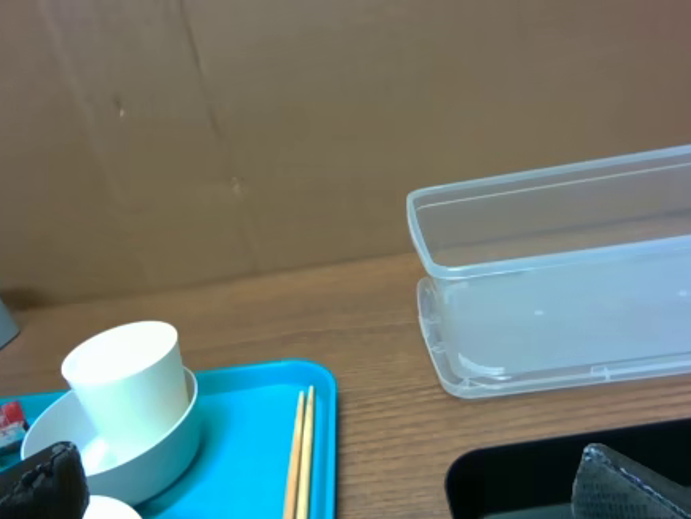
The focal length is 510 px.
Query: the depth at the cup? Round it.
Result: 13 inches
Query: sideways move needed to align with the cup? Round it.
Result: left by 5 inches
